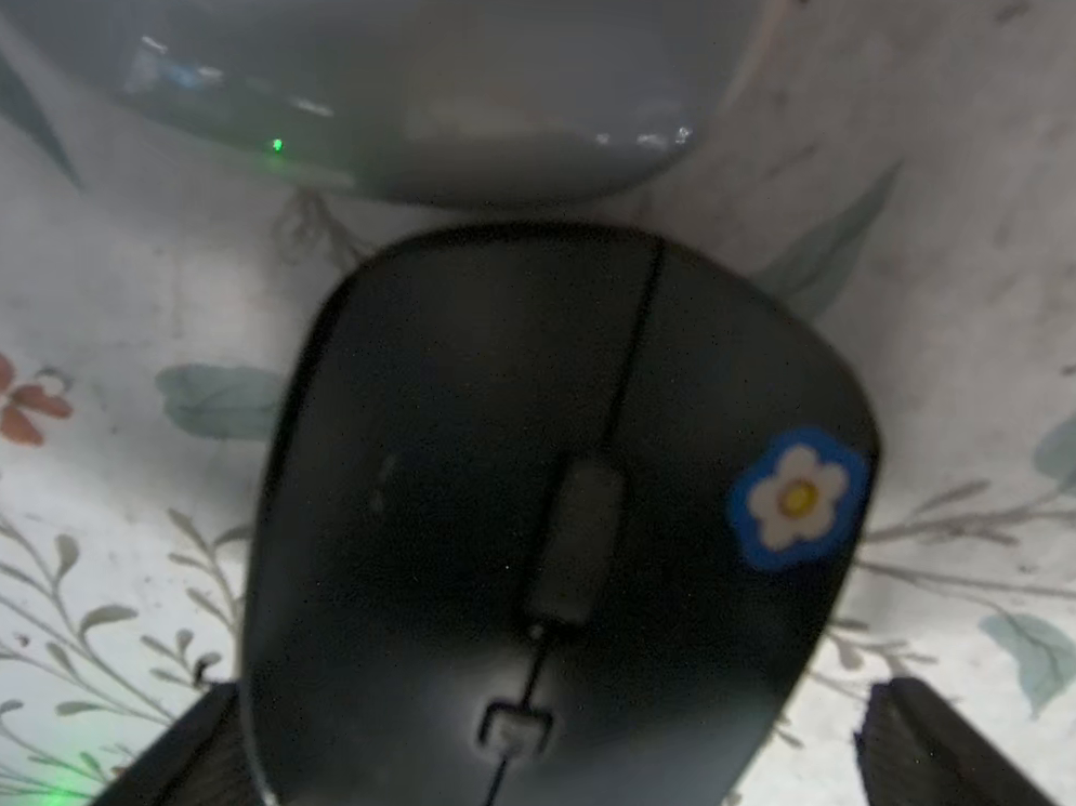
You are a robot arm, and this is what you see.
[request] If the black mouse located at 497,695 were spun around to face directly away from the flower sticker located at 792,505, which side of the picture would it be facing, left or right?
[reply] left
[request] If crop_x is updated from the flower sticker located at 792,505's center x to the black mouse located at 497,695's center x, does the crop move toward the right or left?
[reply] left
